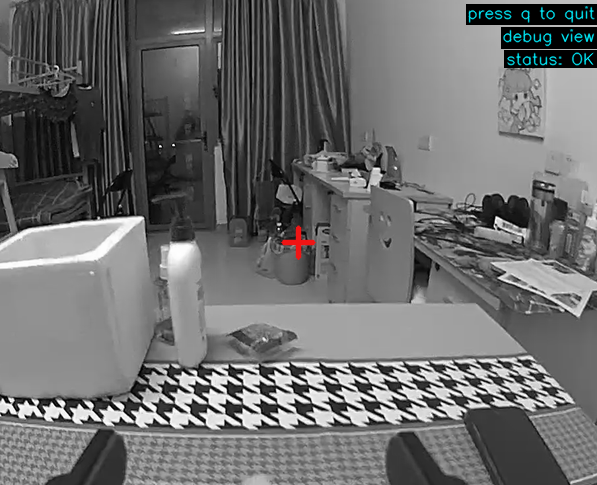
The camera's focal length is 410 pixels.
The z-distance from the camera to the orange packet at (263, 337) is 0.477 metres.
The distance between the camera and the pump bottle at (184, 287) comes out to 0.421 metres.
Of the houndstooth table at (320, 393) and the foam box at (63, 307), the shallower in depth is the foam box.
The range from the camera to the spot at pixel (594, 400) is 0.874 metres.
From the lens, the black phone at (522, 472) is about 0.279 metres away.
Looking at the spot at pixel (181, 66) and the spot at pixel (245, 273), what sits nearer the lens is the spot at pixel (245, 273).
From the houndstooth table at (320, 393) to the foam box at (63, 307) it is 0.281 metres.
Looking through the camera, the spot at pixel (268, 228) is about 3.648 metres away.
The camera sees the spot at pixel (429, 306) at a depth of 0.655 metres.
